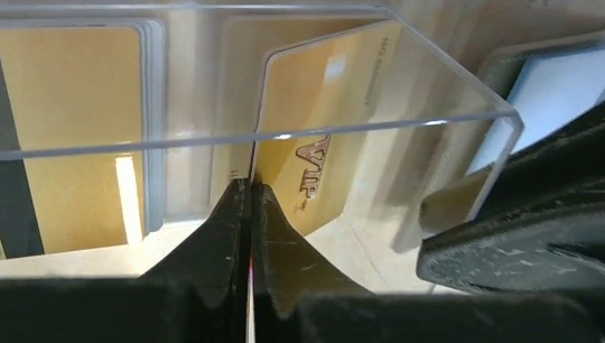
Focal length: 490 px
Operator: What's the depth of the point at (135, 25) in this frame in mm? Answer in JSON.
Robot: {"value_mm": 126}
Operator: What's the z-distance of the point at (96, 42) from the camera in mm? Answer in JSON.
Robot: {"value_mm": 123}
Operator: Along the viewing direction, how far away is the point at (369, 188) in mm? Answer in JSON.
Robot: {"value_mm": 216}
Operator: Which has more distance from the camera: the point at (597, 92) or the point at (441, 8)? Answer in JSON.
Robot: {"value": "point at (597, 92)"}
Operator: depth of the point at (130, 160)
Measure in mm. Answer in JSON.
Robot: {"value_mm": 153}
Operator: The point at (441, 8) from the point at (130, 160), distance in mm? Answer in JSON.
Robot: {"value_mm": 115}
Operator: How far is the point at (452, 280) from me, looking through this camera in mm? Answer in JSON.
Robot: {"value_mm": 150}
